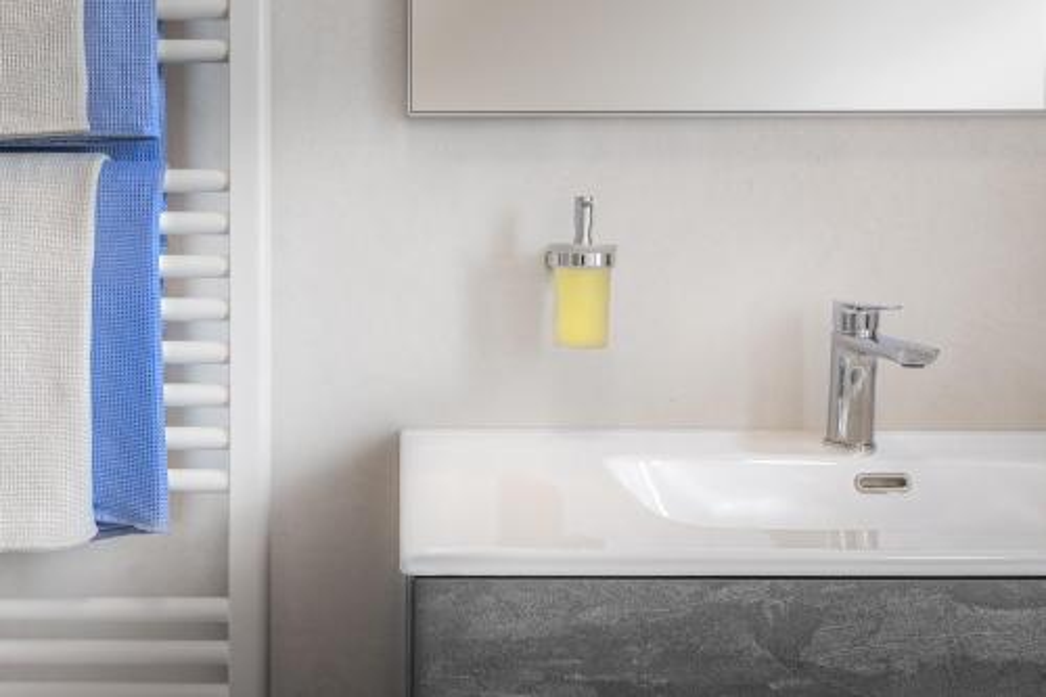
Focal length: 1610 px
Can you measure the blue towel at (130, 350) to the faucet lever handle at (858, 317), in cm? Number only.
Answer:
82.3
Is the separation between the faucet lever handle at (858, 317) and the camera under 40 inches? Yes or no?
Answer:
no
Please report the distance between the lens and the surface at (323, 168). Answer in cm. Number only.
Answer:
191.9
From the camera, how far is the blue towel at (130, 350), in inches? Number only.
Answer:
70.1
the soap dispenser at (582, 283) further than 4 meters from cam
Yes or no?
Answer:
no
